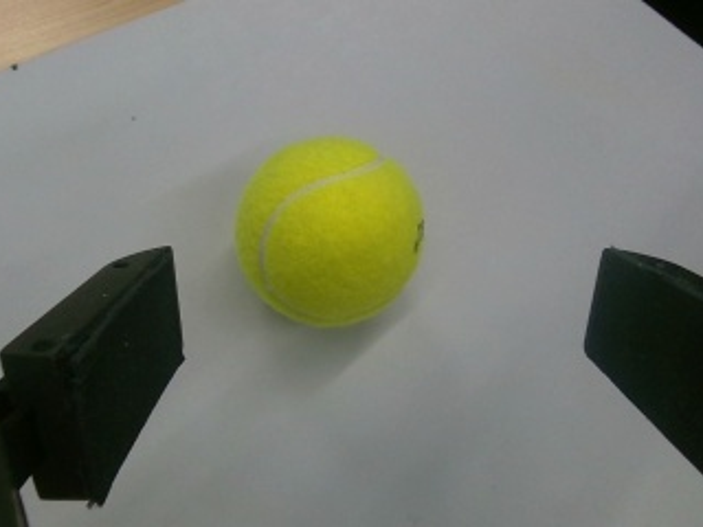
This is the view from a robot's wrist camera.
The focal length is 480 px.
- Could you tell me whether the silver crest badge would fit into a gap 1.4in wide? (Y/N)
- I can't see the silver crest badge here.
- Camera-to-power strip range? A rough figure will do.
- No power strip in view, so I can't say.
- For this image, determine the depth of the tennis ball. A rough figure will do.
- about 5in
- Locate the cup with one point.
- I don't see the cup anywhere in the frame.
